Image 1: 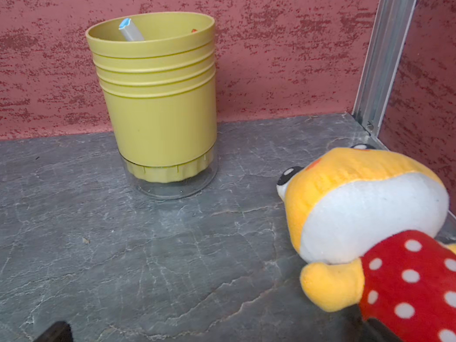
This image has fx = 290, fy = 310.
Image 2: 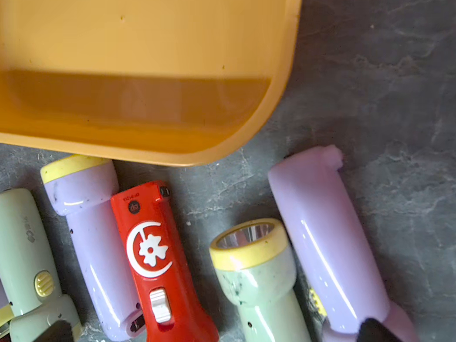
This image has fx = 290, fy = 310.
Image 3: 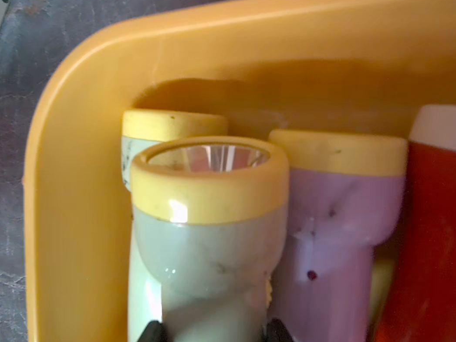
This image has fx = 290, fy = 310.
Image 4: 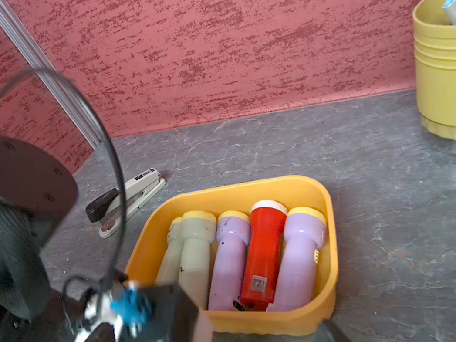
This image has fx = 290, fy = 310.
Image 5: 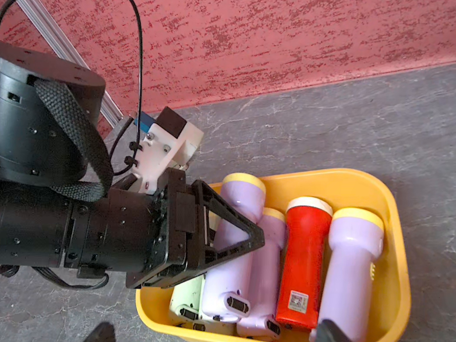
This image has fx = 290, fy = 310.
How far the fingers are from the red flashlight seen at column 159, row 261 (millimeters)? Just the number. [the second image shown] 93
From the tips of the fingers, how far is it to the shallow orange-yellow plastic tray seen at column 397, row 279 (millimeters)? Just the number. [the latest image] 181
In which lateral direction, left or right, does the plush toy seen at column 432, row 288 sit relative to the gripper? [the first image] right
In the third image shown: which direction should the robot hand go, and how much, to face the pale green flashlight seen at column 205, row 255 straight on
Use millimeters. left 2, up 36
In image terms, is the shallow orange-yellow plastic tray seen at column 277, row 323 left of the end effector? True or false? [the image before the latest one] false
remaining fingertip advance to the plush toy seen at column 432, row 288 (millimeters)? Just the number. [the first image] 53
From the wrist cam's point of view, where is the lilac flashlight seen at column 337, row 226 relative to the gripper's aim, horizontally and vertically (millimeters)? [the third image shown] right 40, up 32
